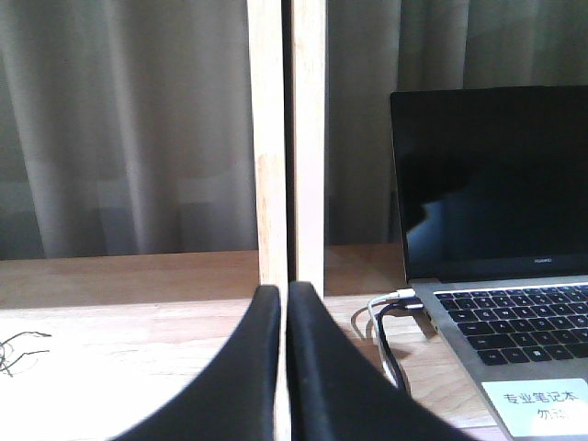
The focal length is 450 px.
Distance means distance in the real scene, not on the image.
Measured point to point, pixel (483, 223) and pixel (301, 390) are 0.486 metres apart.
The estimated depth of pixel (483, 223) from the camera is 0.507 metres.
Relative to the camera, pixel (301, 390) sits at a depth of 0.072 metres.
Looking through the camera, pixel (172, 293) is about 0.512 metres away.
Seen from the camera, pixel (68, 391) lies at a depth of 0.368 metres.
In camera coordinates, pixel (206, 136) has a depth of 0.633 metres.
